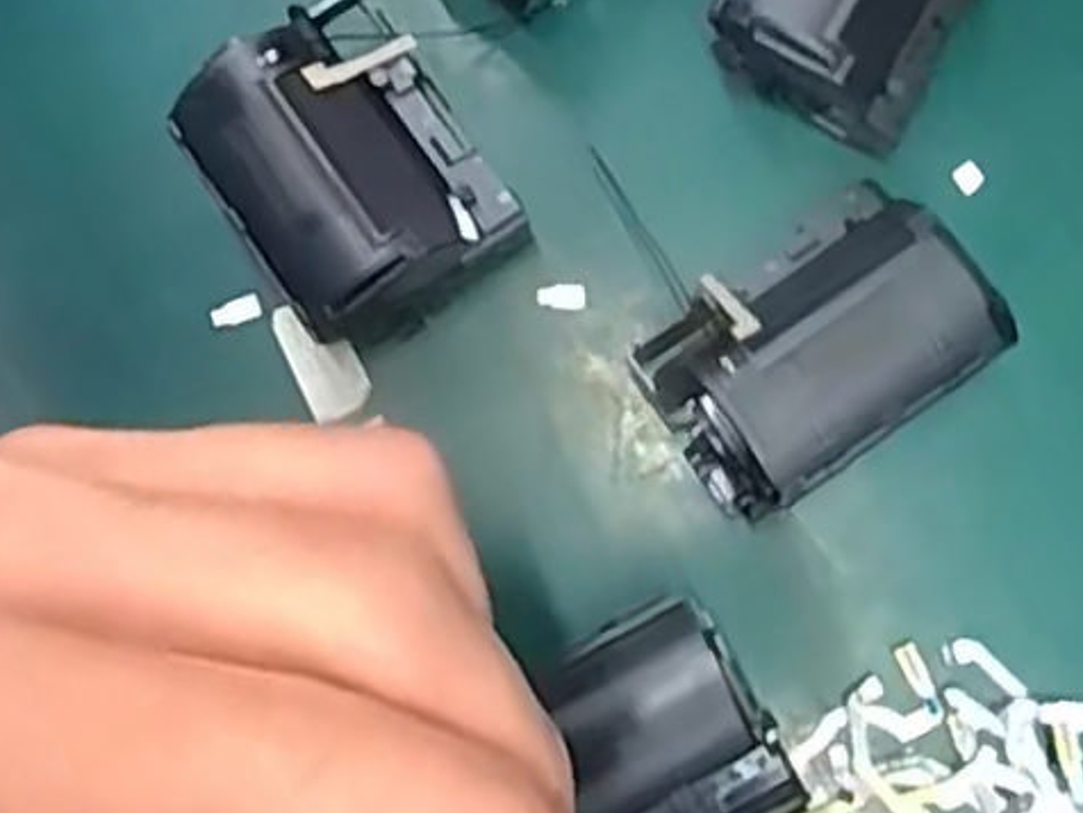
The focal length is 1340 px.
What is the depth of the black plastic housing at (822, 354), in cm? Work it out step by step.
Opposite edges: (677, 445), (961, 244)
True size ≈ 7.6 cm
Size in the image = √((961 - 677)² + (445 - 244)²) = 348 px
Distance = focal length · true size / size in the image = 1340 · 7.6 / 348 = 29.3 cm
